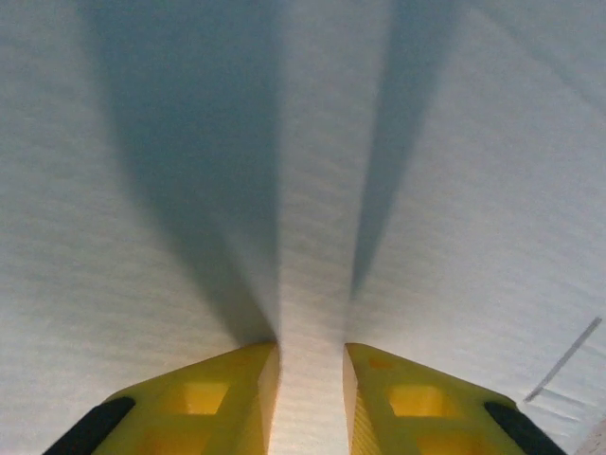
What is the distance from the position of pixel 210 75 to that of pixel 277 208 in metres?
0.028

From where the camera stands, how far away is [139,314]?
78 mm

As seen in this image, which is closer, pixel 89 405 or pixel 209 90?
pixel 209 90

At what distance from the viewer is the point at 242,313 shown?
8.5 centimetres

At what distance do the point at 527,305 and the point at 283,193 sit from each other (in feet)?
0.287

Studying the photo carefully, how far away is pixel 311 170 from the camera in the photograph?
74 millimetres

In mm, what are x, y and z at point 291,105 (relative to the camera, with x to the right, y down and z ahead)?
(-2, -22, 68)

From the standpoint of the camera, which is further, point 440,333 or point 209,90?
point 440,333

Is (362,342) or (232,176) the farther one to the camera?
(362,342)

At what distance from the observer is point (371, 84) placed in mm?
70

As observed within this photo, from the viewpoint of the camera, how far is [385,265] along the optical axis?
0.090m

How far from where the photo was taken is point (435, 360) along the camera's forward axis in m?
0.111

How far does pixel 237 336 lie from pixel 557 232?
0.298 feet

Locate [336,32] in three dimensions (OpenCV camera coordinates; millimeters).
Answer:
(6, -34, 64)

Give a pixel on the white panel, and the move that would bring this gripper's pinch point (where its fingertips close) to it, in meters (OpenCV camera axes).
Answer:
(303, 142), offset (-0.001, -0.051, -0.022)

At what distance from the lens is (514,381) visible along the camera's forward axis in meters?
0.129

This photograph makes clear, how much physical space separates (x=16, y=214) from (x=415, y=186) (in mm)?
77

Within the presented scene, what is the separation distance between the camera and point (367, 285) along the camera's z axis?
0.091 metres
